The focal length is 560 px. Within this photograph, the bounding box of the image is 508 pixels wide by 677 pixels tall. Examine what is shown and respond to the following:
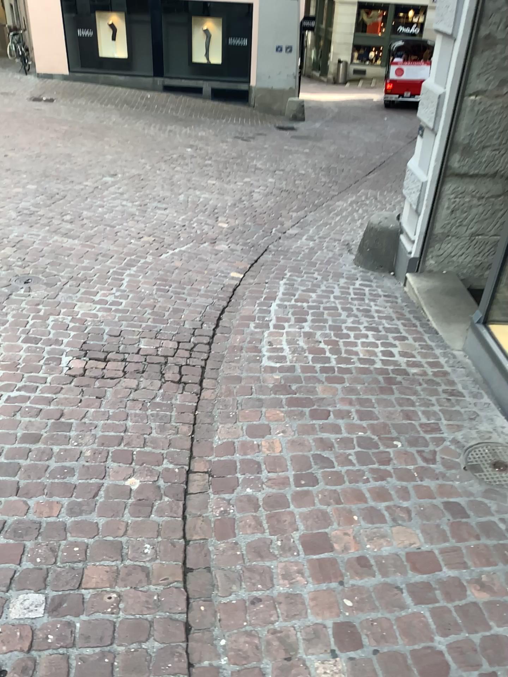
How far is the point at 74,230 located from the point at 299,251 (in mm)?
1932

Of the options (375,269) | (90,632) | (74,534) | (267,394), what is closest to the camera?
(90,632)

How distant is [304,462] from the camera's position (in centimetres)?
226

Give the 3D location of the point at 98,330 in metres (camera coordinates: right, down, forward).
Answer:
(-0.89, 0.00, 3.23)

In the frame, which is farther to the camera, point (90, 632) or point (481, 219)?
point (481, 219)

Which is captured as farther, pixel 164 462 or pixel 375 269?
pixel 375 269

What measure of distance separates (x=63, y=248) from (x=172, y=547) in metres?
3.13

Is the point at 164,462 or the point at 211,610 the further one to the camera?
the point at 164,462

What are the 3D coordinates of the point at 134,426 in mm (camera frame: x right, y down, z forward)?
(-512, 411, 2436)

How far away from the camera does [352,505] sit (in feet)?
6.69

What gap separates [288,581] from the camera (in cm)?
173

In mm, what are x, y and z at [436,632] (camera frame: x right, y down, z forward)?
(519, 850, 1586)

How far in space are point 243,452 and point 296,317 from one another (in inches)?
56.1

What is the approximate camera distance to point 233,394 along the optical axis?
8.93 feet

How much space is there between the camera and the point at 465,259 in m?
4.10

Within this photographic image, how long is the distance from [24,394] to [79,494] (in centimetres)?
77

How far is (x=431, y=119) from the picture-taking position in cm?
363

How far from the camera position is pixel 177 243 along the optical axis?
188 inches

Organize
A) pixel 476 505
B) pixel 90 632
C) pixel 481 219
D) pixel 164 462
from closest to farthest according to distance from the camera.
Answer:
pixel 90 632
pixel 476 505
pixel 164 462
pixel 481 219

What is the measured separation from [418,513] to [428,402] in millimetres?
788

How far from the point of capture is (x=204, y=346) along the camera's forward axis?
10.4 ft

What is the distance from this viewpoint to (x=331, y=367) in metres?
2.97

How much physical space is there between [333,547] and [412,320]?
2035 millimetres
